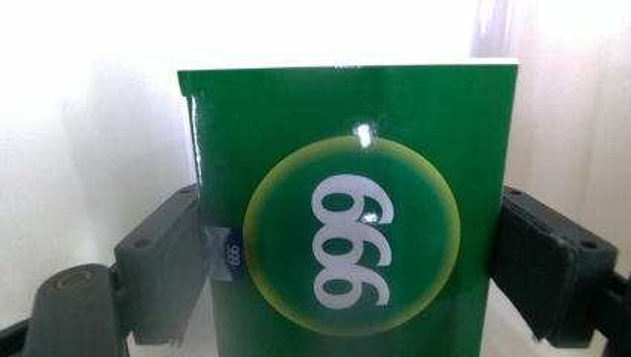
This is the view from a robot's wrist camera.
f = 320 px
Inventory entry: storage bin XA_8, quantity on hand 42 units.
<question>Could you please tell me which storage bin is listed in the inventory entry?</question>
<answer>The storage bin listed is XA_8.</answer>
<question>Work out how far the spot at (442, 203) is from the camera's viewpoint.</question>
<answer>7.5 cm</answer>
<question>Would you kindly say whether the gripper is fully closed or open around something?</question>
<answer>Open around something</answer>
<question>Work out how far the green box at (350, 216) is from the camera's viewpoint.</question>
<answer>7.6 cm</answer>
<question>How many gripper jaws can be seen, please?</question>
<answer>There are two gripper jaws in view.</answer>
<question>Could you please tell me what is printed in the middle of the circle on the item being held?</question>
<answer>Three white digits, 666 or 999</answer>
